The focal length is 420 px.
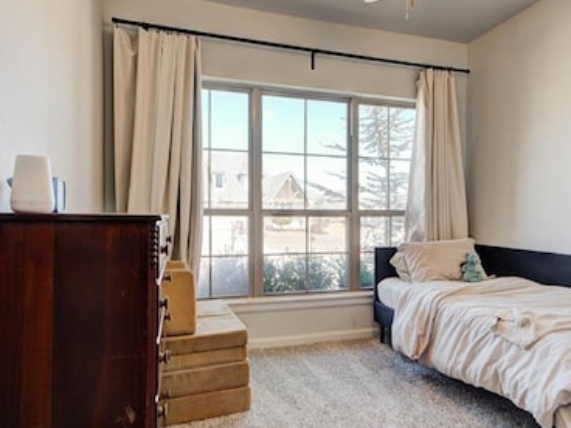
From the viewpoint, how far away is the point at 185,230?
308 centimetres

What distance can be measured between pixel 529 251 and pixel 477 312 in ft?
4.02

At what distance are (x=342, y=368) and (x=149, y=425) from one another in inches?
73.9

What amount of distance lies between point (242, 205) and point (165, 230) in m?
1.74

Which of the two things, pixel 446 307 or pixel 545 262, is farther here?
pixel 545 262

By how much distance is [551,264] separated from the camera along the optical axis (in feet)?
9.74

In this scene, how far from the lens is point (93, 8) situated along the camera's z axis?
2.81 m

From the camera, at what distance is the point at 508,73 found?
3.44 metres

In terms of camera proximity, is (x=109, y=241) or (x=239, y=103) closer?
(x=109, y=241)

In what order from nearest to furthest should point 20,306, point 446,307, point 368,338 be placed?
1. point 20,306
2. point 446,307
3. point 368,338

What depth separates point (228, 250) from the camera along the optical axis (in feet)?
11.3

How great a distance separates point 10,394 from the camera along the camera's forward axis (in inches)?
45.8

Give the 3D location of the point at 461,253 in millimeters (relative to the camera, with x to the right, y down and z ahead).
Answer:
(1474, 334, 3385)

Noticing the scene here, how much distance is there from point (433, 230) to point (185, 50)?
2.47 m

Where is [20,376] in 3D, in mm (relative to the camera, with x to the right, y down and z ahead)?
(-713, 442, 1166)

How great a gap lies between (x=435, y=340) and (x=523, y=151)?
5.90 ft

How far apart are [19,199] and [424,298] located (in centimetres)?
236

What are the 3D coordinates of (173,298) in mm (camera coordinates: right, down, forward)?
(-566, 435, 2156)

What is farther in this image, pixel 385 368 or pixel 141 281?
pixel 385 368

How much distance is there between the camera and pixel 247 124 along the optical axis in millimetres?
3491

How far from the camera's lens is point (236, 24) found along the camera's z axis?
3.35 m

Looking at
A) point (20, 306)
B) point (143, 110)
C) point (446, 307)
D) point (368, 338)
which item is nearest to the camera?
point (20, 306)

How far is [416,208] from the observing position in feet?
12.0
